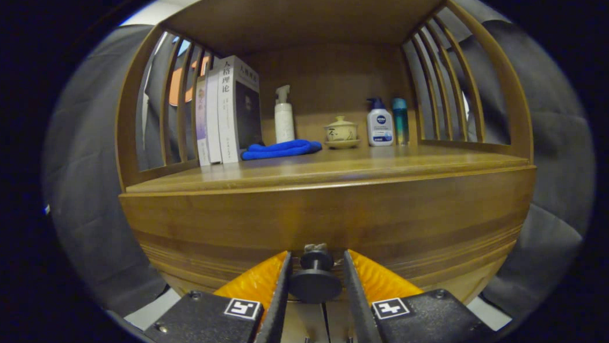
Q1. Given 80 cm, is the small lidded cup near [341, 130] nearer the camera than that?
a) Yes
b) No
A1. a)

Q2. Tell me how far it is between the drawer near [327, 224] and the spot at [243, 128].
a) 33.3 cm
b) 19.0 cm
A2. a)

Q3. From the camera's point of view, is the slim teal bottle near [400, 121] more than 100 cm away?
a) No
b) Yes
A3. a)

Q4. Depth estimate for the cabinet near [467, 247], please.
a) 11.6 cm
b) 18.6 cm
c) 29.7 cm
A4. a)

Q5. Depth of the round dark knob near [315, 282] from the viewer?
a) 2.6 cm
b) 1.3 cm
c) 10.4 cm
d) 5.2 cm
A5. c)

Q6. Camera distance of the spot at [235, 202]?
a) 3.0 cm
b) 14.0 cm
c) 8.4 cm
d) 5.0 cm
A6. b)

